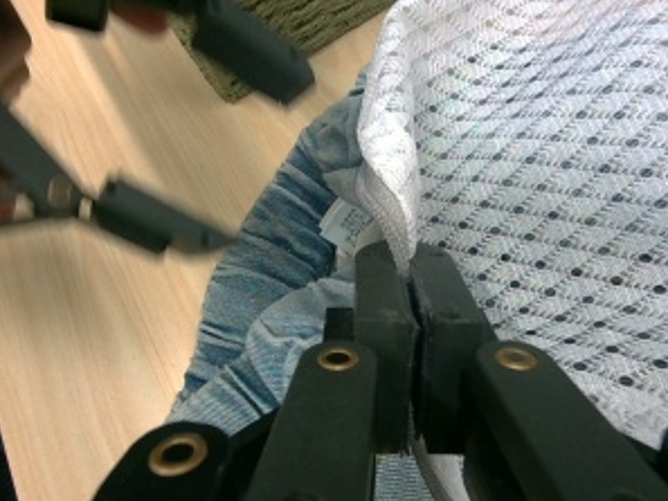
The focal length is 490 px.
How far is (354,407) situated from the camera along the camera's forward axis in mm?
61

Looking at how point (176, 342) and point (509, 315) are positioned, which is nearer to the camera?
point (509, 315)

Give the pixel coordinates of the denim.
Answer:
(262, 275)

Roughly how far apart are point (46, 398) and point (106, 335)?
1.53 inches

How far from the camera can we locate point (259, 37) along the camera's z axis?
158mm

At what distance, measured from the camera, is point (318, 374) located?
6.8 cm

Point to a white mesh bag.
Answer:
(644, 185)

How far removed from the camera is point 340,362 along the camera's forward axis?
2.87 inches

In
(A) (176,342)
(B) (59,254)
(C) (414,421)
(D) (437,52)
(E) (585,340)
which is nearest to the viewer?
(C) (414,421)

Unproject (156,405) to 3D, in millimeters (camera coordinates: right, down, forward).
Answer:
(-80, 70, 224)

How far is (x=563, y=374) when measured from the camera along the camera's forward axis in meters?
0.066

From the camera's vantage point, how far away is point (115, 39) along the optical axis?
337mm

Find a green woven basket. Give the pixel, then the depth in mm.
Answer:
[329,5], 271 mm

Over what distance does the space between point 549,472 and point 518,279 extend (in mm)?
122

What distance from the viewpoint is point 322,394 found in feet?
0.209

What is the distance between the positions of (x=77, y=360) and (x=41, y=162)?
15.0cm

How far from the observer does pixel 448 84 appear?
186 mm

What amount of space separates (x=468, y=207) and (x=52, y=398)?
0.210m

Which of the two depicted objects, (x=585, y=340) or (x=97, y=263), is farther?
(x=97, y=263)

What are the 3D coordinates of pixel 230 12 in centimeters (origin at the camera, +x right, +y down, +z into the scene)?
(-3.3, -7.6, 15.7)
